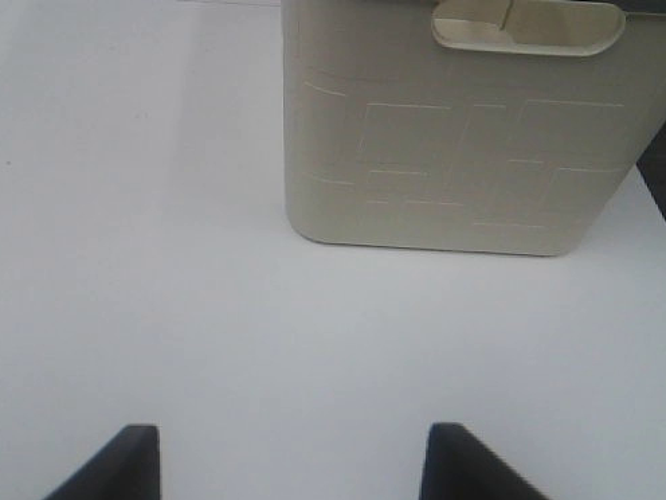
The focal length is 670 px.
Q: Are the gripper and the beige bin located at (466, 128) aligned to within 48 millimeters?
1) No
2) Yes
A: 1
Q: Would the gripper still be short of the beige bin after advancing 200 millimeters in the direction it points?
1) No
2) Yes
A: 2
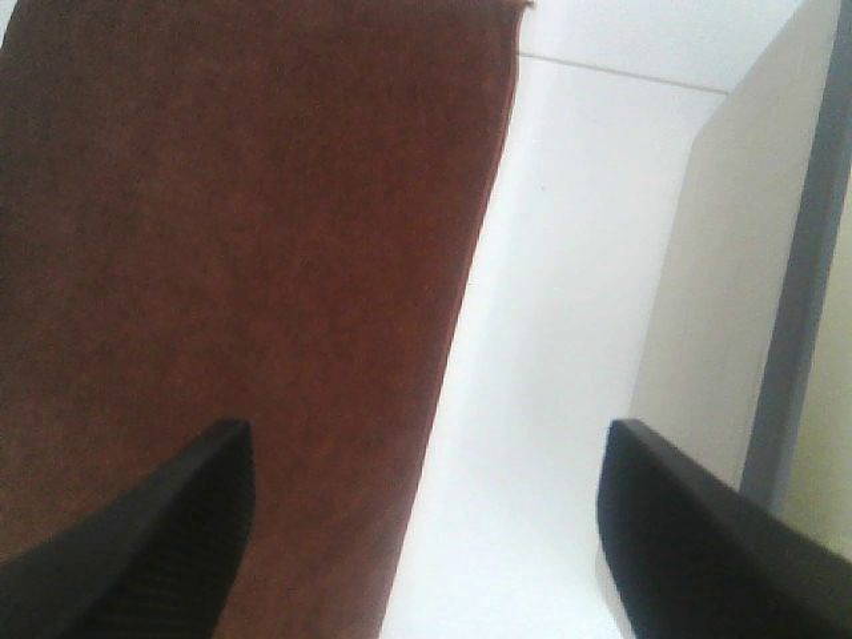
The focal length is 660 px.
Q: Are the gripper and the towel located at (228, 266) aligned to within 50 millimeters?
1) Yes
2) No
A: 2
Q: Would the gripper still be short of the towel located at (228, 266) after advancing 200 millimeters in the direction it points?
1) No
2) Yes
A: 2
